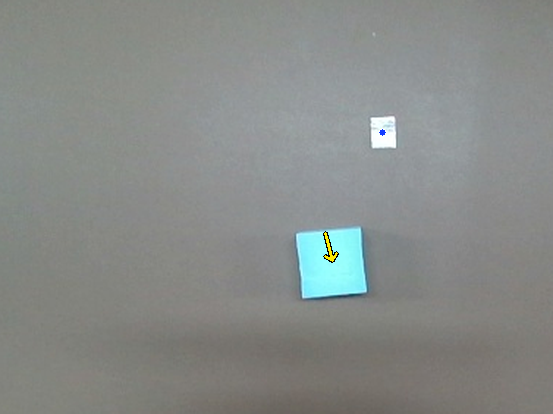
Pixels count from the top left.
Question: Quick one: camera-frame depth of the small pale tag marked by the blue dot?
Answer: 55.5 cm

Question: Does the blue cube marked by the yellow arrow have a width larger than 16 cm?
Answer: no

